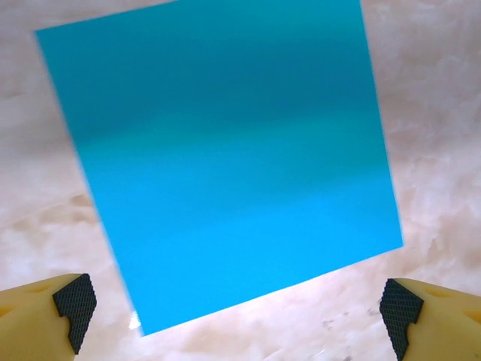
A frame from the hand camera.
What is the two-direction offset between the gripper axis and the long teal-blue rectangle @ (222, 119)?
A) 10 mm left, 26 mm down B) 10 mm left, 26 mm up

B

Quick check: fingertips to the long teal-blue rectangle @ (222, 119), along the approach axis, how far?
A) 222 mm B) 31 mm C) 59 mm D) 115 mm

D

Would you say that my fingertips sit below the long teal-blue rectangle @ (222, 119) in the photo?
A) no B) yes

B

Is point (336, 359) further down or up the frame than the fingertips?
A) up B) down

B

